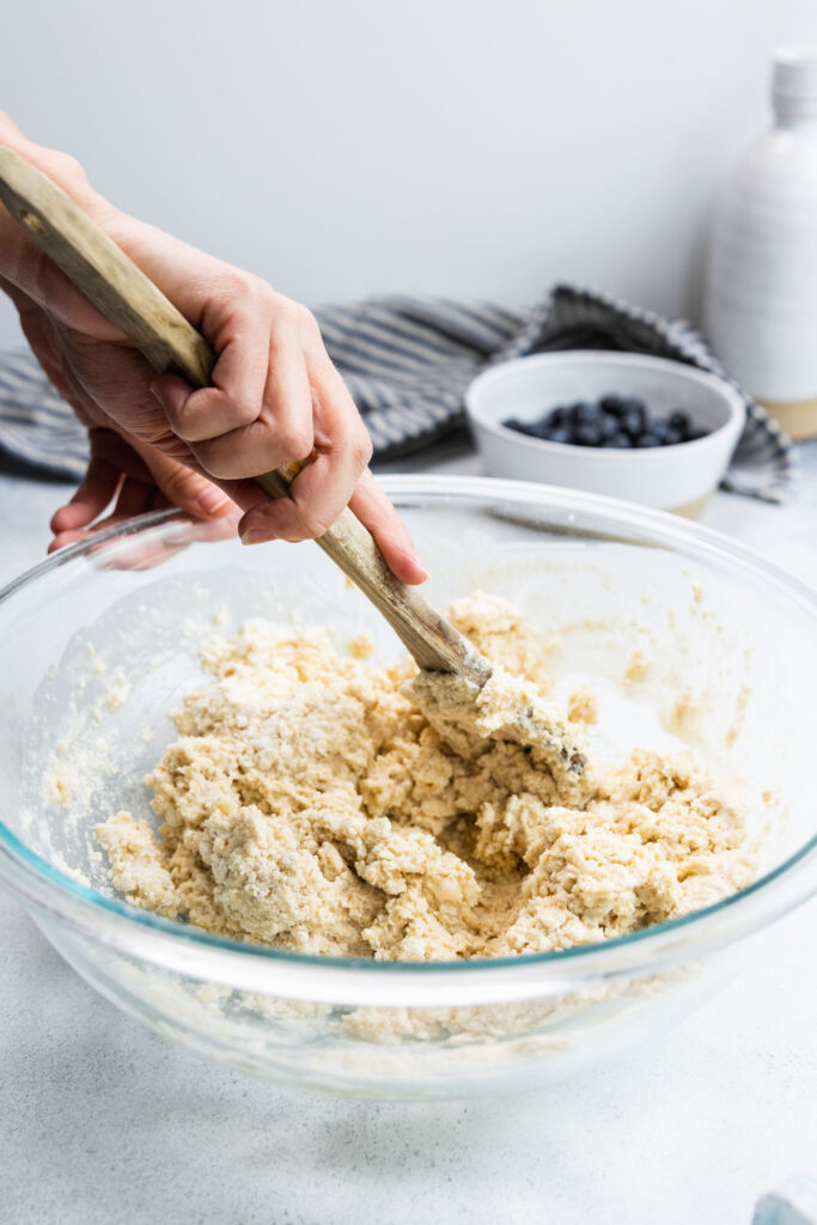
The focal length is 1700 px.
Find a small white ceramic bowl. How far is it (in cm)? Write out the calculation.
Location: (601, 464)
Edge pixels: (465, 403), (735, 443)
Apparent size = √((735 - 465)² + (443 - 403)²) = 273 px
True size ≈ 12.5 cm
Distance = focal length · true size / apparent size = 1700 · 12.5 / 273 = 77.8 cm
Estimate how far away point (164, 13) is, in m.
0.84
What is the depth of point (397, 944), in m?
0.51
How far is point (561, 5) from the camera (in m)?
0.87
